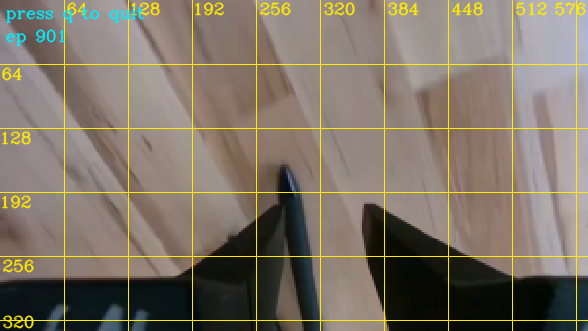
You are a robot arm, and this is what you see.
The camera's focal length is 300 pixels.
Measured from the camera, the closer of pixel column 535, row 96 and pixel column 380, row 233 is pixel column 380, row 233.
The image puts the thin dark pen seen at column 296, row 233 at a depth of 13.8 cm.
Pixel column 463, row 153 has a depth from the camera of 13.1 cm.
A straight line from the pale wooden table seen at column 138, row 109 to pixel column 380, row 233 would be 10.7 cm long.
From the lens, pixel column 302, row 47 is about 11.7 cm away.
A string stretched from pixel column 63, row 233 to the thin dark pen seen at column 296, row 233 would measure 11.1 cm.
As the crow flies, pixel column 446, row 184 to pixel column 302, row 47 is 8.8 cm.
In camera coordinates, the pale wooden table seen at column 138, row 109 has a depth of 12.3 cm.
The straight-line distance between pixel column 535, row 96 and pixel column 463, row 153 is 3.7 cm.
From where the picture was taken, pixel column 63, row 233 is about 14.0 cm away.
